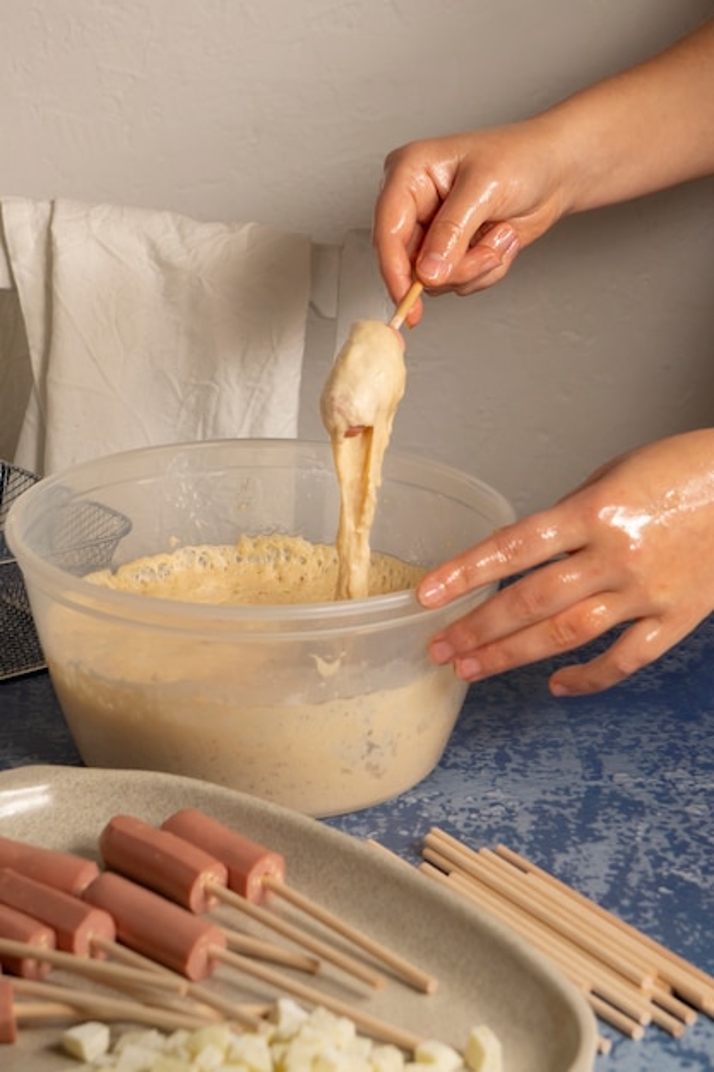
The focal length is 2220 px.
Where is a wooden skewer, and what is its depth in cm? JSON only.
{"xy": [577, 937], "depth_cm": 96.2}
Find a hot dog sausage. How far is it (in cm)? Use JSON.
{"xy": [158, 925], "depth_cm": 92.1}
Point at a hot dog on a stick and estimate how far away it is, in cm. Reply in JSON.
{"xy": [209, 881], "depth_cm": 95.2}
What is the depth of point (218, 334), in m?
1.386
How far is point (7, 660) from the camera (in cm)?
121.5
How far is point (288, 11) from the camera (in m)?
1.429
